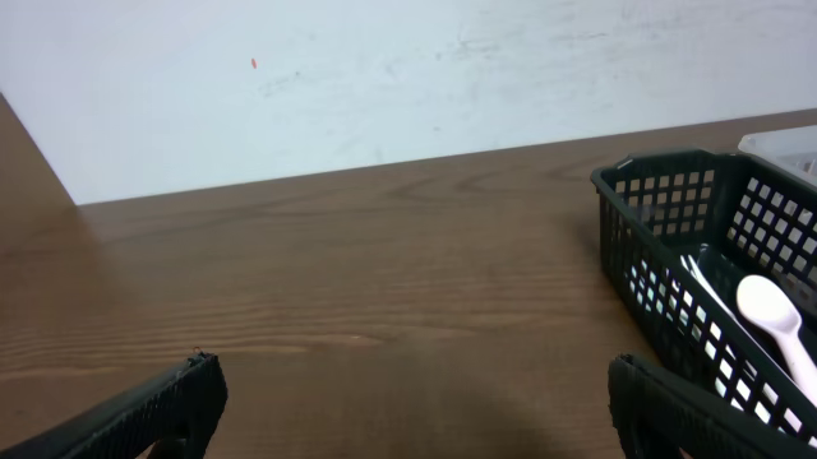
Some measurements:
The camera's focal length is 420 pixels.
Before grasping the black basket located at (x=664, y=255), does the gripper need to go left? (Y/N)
N
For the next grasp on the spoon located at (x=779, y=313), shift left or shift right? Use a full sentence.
In the photo, the spoon located at (x=779, y=313) is found to the right of the gripper.
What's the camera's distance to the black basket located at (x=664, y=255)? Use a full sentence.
Seen from the camera, the black basket located at (x=664, y=255) lies at a depth of 9.2 inches.
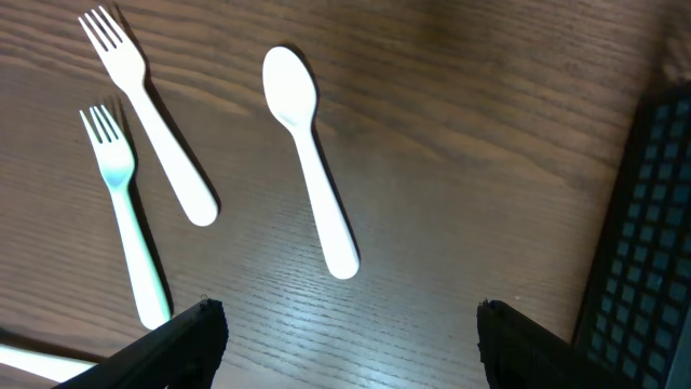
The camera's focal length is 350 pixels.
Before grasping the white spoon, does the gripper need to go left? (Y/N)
Y
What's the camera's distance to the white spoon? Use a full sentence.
Seen from the camera, the white spoon lies at a depth of 9.4 inches.
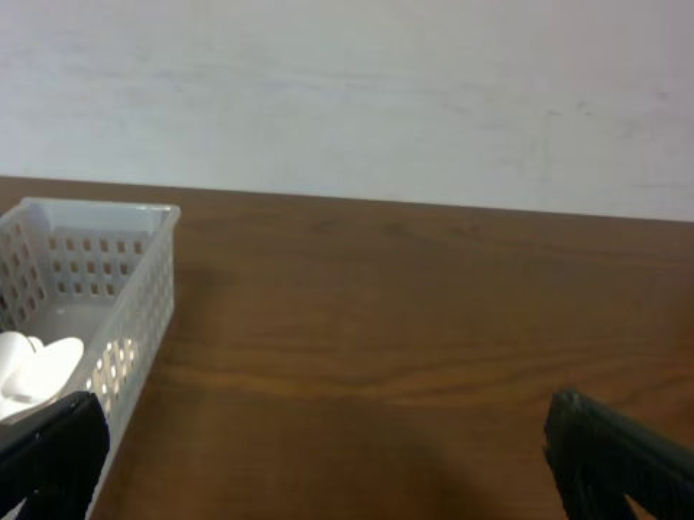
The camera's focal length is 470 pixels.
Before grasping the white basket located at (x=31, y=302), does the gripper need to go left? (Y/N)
Y
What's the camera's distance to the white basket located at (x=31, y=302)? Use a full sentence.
Seen from the camera, the white basket located at (x=31, y=302) lies at a depth of 14.4 inches.
